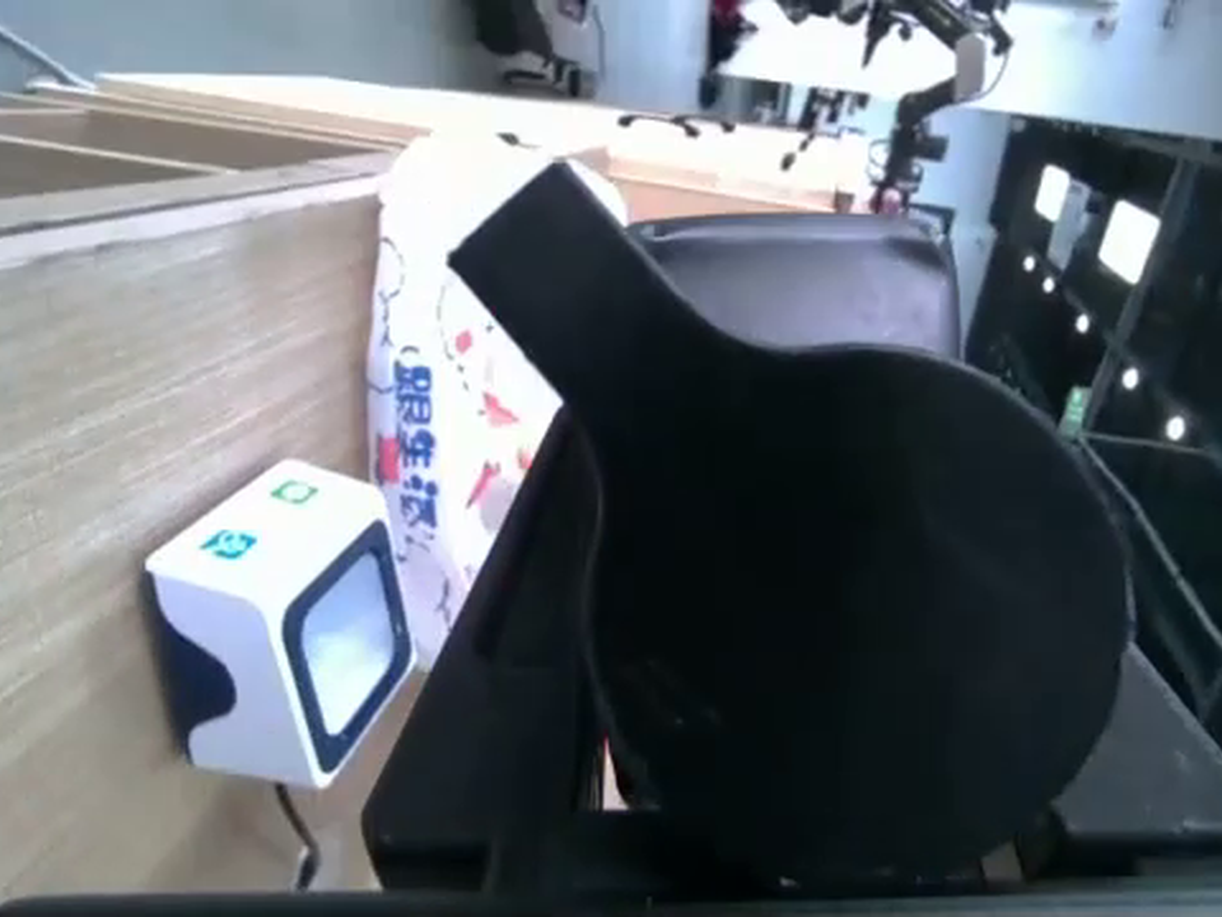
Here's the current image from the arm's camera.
distance camera the pouch seen at column 441, row 370 43.7 cm.
To grasp the scanner seen at column 281, row 648, what opening width is needed? 10.4 cm.
